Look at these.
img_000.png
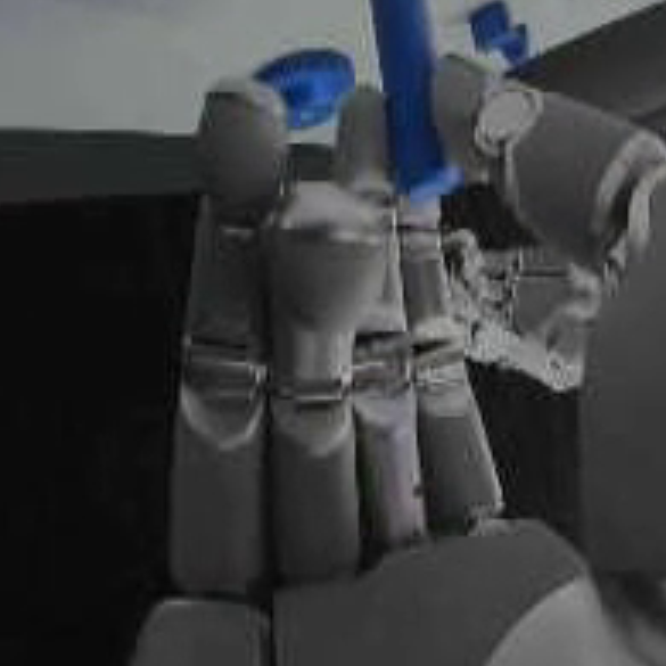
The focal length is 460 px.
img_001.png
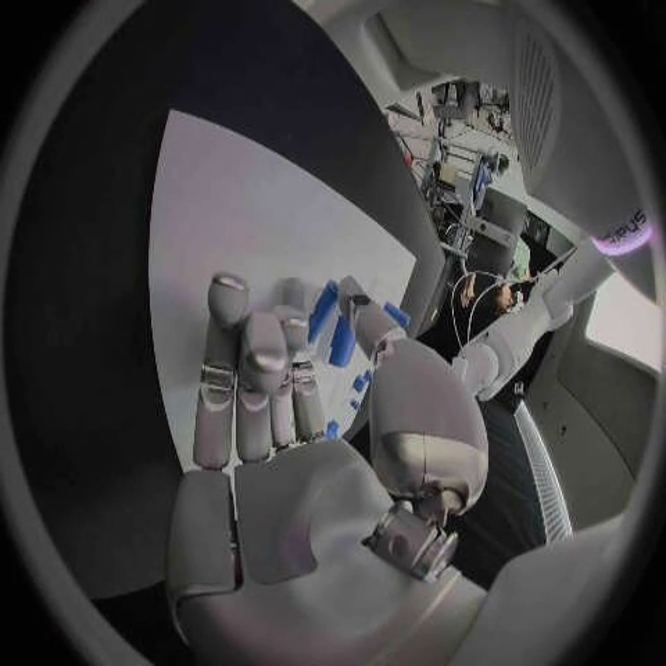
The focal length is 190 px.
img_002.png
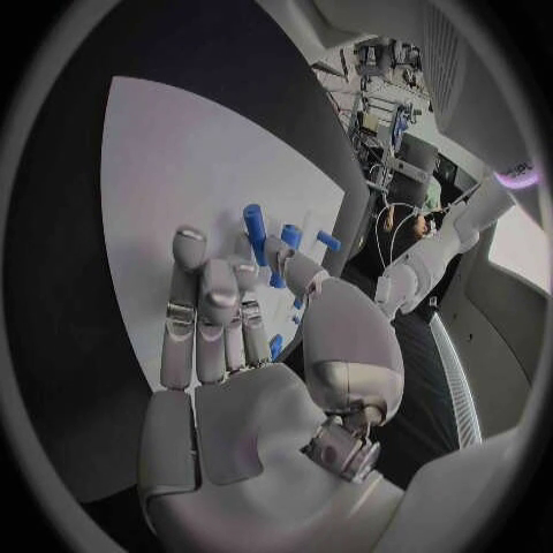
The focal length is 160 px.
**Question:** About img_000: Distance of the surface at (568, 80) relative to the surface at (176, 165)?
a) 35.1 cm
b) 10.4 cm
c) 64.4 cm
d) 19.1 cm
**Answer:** a

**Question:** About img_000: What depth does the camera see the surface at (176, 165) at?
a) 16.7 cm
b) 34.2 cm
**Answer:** b

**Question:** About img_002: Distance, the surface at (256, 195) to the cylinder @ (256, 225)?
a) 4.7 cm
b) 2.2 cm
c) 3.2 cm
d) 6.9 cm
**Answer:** c

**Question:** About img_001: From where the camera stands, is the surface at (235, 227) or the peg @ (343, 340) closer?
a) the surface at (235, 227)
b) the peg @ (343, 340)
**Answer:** a

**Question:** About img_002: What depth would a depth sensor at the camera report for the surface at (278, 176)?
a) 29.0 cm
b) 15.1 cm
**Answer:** b

